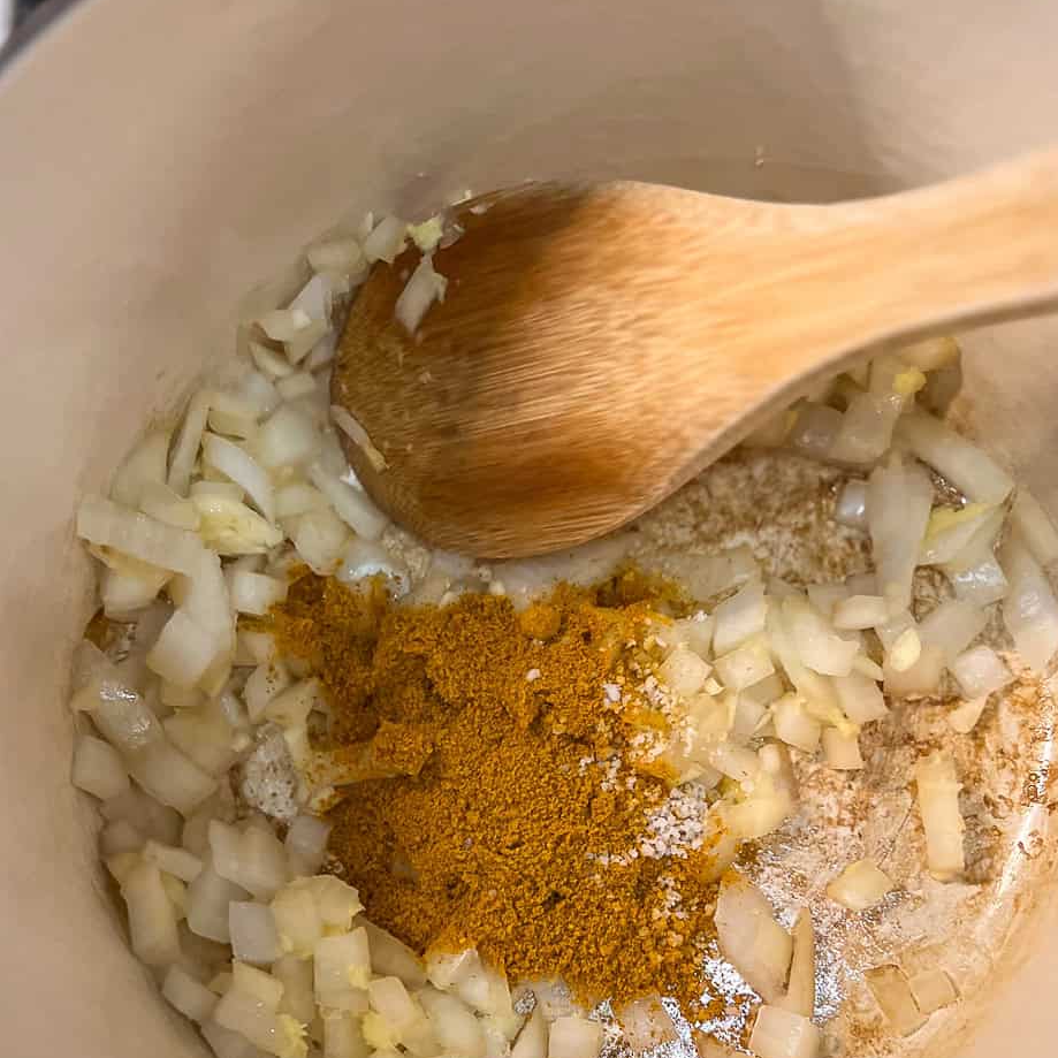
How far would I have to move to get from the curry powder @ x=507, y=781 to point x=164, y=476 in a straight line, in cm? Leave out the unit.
8.3
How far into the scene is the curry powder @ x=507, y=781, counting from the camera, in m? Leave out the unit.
0.328
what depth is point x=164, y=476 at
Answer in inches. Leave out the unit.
13.3
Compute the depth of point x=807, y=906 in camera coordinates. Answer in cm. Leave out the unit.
34.6
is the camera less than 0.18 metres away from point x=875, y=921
No.
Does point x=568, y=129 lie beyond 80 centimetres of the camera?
No.
